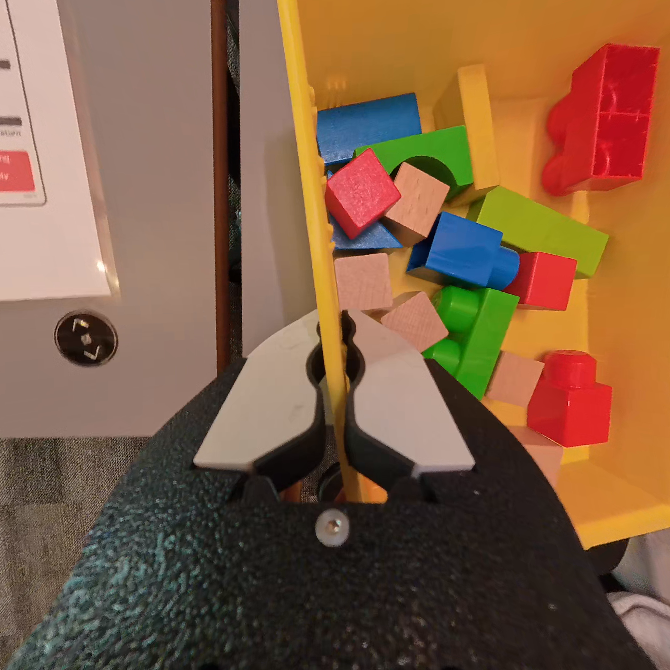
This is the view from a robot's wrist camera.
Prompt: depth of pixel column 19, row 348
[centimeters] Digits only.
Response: 16.7

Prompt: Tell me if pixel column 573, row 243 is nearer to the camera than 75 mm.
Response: No

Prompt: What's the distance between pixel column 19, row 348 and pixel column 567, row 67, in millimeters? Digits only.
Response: 353

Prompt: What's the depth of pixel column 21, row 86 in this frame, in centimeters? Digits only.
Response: 14.9

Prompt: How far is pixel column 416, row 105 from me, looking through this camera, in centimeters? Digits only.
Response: 15.7

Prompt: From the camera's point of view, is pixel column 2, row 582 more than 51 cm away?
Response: Yes

